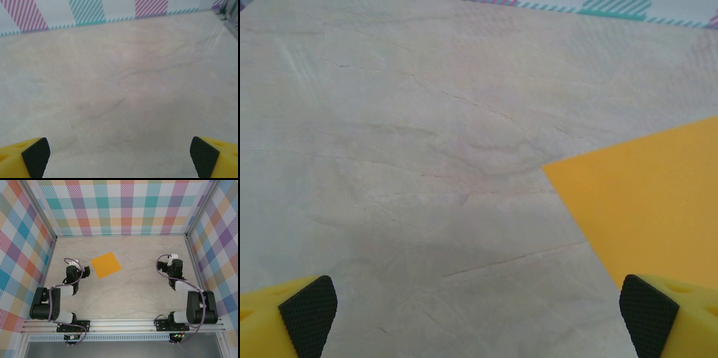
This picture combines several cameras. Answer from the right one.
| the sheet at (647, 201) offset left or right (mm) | right 121 |
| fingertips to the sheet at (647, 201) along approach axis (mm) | 109 |
